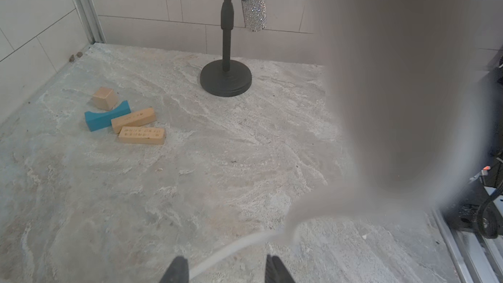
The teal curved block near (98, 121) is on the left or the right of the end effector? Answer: Left.
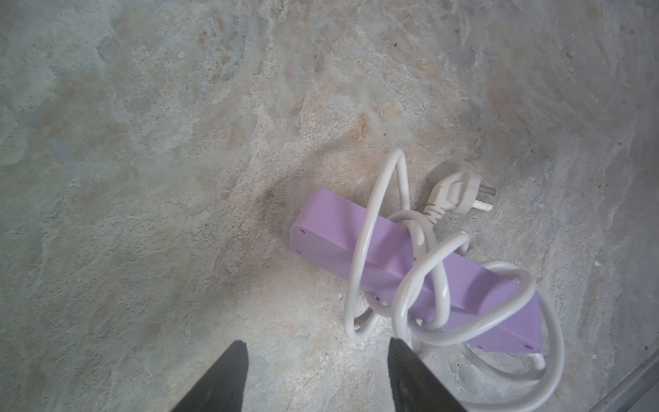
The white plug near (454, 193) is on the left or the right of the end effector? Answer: Right.
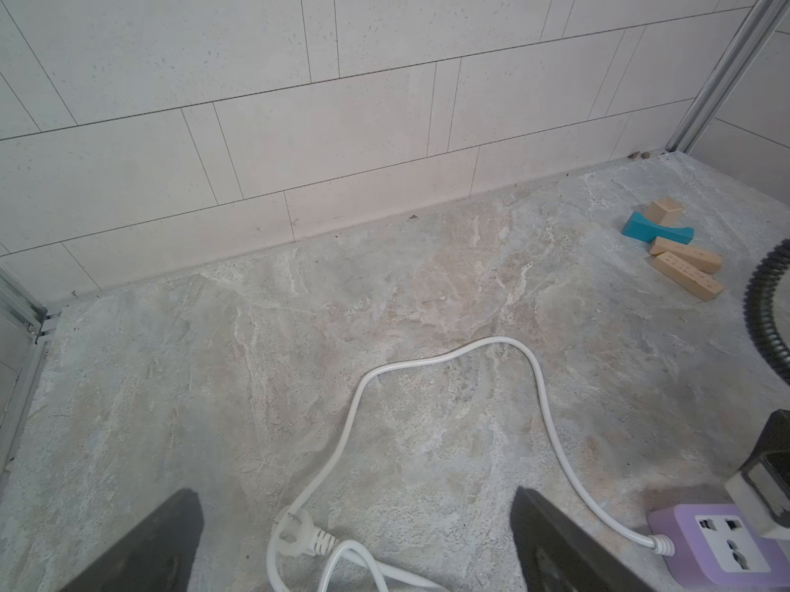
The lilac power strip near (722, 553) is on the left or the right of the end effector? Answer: Right.
